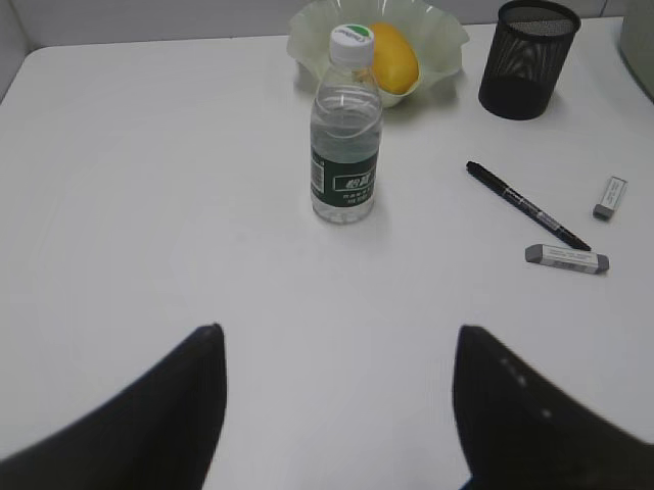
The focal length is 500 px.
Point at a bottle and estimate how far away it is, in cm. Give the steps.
Location: (345, 114)
Edge pixels: (311, 124), (381, 124)
Size in the image = 381 - 311 = 70 px
Real size: about 5.5 cm
Depth = focal length * real size / size in the image = 500 * 5.5 / 70 = 39.3 cm
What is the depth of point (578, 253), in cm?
43.2
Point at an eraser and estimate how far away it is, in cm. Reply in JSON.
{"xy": [570, 259], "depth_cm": 42.9}
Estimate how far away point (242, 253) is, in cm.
43.9
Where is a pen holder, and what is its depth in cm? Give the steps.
Location: (532, 48)
Edge pixels: (491, 51), (561, 68)
Size in the image = sqrt((561 - 491)^2 + (68 - 51)^2) = 72 px
Real size: about 7.3 cm
Depth = focal length * real size / size in the image = 500 * 7.3 / 72 = 50.7 cm
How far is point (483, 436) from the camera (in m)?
0.099
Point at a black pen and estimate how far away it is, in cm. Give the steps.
Location: (494, 183)
Edge pixels: (467, 163), (588, 250)
Size in the image = sqrt((588 - 467)^2 + (250 - 163)^2) = 149 px
Real size: about 13.8 cm
Depth = focal length * real size / size in the image = 500 * 13.8 / 149 = 46.3 cm
